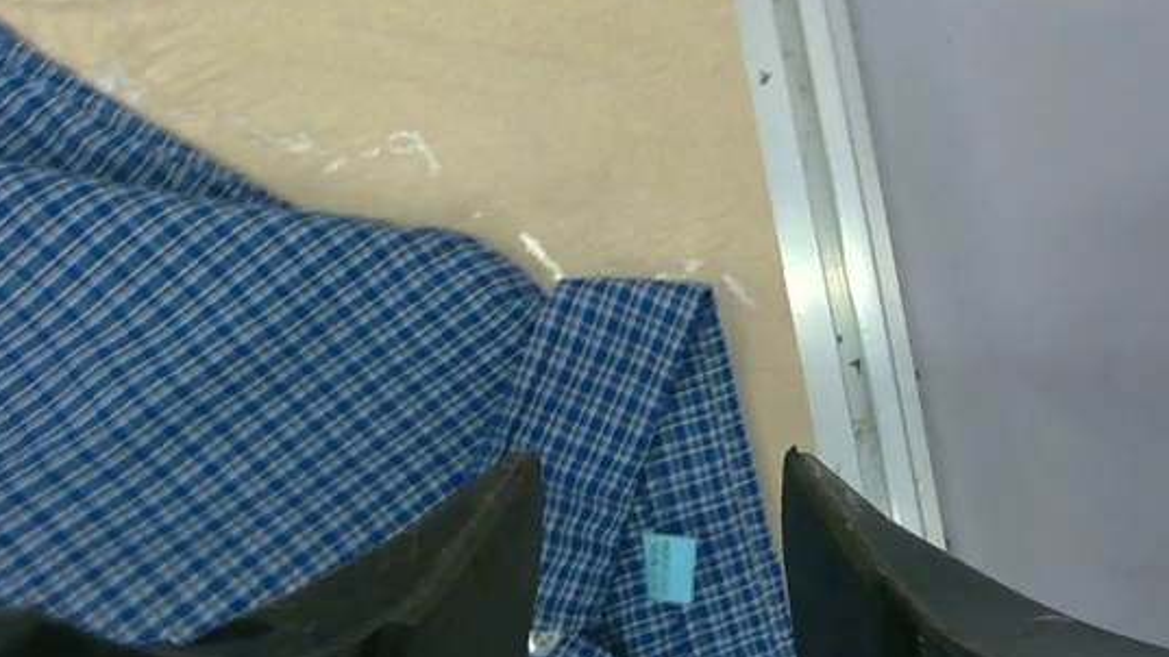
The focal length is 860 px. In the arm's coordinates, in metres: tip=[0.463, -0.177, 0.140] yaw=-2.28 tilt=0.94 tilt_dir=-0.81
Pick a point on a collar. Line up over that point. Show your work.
Collar: pixel (625, 381)
Spot straight below the gripper: (616, 451)
Error right in the picture ~ 0.003 m
Error up in the picture ~ 0.020 m
Picture right, in the arm's axes = (cos(yaw), sin(yaw)) = (cos(-2.28), sin(-2.28)) = (-0.651, -0.759)
Picture up, in the arm's axes = (-sin(yaw), cos(yaw)) = (0.759, -0.651)
Move = error right * picture right + error up * picture up = 0.003 * (-0.651, -0.759) + 0.020 * (0.759, -0.651) = (0.013, -0.015) m
Goal = tip + move = (0.463, -0.177) + (0.013, -0.015) = (0.476, -0.192) m
Distance to move = sqrt(0.013**2 + (-0.015)**2) = 0.01985 m
Lined up before the move (within 0.02 m)? 0.01985 < 0.02, so yes
